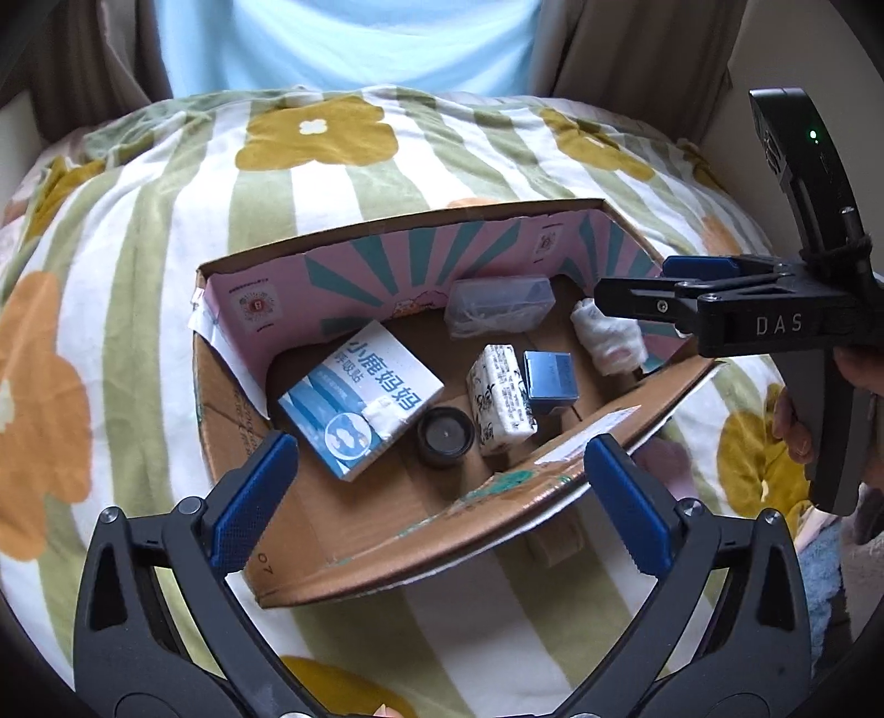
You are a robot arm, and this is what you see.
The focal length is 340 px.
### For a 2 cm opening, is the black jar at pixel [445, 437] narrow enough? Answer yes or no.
No.

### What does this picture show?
An open cardboard box holding several small items sits on a bed, with gripper jaws in the foreground and another hand-held gripper on the right.

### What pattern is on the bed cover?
Green and white stripes with large flowers

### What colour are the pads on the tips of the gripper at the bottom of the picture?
The pads on the gripper tips are blue.

